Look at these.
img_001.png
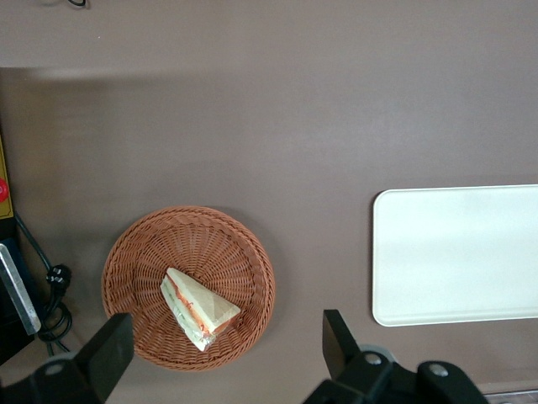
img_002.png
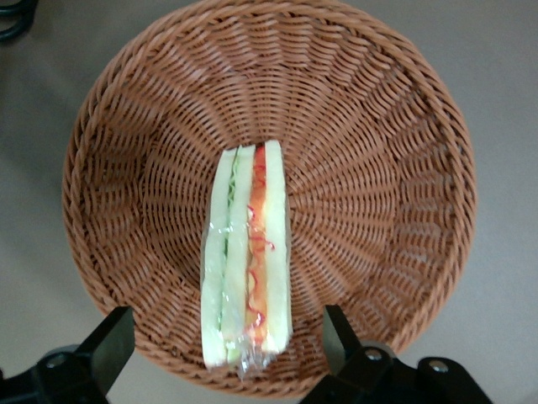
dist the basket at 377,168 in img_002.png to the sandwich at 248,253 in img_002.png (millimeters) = 133
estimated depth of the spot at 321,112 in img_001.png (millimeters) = 585
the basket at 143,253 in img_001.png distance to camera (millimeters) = 583
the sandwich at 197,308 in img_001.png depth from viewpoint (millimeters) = 511
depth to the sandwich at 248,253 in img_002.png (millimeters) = 196
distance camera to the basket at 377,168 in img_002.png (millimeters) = 262
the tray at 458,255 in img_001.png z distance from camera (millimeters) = 625
